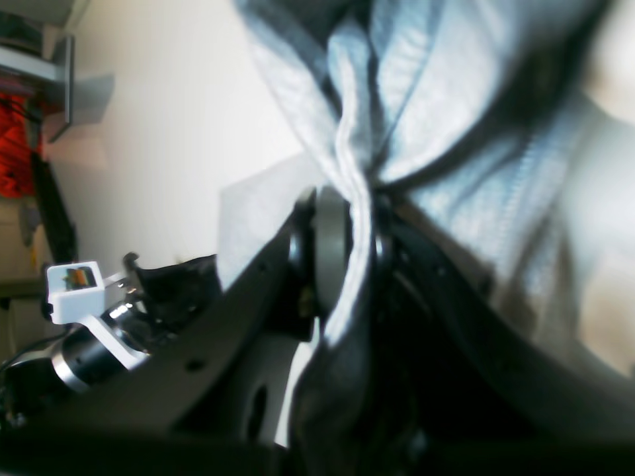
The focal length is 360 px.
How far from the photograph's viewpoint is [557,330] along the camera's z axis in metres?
0.147

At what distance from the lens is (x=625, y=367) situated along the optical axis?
142mm

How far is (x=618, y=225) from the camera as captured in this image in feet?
0.476

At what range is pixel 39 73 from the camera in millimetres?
941

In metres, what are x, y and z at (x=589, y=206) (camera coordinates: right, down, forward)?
(0.119, -0.014, 0.147)

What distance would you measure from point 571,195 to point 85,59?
0.997 m

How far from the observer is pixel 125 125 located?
2.086 ft

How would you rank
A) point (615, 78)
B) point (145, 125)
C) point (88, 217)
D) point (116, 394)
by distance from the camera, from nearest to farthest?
point (116, 394)
point (615, 78)
point (145, 125)
point (88, 217)

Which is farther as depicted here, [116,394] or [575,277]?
[575,277]

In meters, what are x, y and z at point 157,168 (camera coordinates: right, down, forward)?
(-0.222, -0.098, 0.533)

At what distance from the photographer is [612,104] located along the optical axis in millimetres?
142

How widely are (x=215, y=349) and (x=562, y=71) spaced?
166mm

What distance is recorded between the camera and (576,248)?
14.6 cm

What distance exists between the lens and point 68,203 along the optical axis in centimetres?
95.1

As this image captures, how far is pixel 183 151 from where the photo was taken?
0.471 metres

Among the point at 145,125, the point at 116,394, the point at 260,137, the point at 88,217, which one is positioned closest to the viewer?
the point at 116,394

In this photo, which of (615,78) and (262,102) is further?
(262,102)

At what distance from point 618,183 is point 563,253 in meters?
0.039

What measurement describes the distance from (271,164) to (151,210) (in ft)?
0.955

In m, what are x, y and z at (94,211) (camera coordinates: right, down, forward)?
(-0.447, -0.053, 0.777)

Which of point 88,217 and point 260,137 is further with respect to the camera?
point 88,217

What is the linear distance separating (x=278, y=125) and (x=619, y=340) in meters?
0.283

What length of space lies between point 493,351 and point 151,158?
575 millimetres
